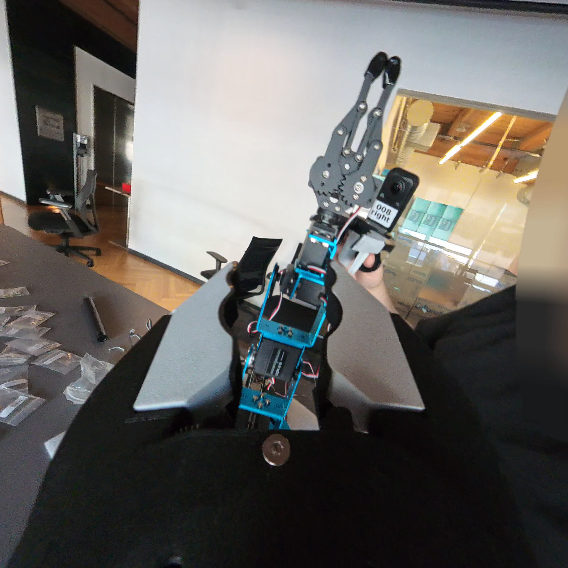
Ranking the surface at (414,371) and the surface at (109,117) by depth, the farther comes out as the surface at (109,117).
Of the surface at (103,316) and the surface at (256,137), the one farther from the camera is the surface at (256,137).
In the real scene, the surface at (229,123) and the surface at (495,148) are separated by 295 cm, point to point.
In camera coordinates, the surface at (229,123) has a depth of 246 cm.
